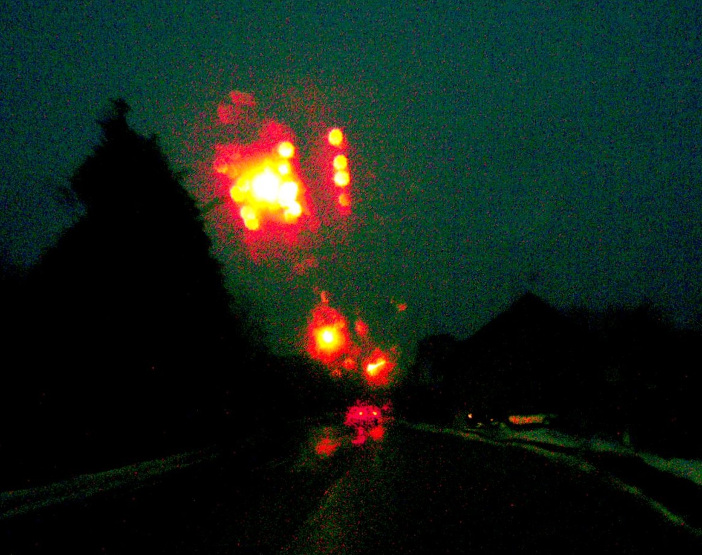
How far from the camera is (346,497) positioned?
31.9 feet

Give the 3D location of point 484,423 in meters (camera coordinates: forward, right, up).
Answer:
(36.94, 8.64, -9.25)

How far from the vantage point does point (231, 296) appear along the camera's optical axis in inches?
887

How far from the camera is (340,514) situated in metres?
8.14

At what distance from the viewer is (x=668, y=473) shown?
37.4 feet

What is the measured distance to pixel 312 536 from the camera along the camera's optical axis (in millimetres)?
6750

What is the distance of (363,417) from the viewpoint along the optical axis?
156ft

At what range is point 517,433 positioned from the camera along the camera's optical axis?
27.8 metres

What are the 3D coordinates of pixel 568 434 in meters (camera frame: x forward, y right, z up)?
(25.62, 10.05, -7.04)

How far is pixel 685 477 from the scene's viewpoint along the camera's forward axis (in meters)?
10.3

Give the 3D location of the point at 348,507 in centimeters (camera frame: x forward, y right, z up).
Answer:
(867, -8, -347)

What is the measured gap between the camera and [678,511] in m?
7.06

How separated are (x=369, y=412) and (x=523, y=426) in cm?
1744
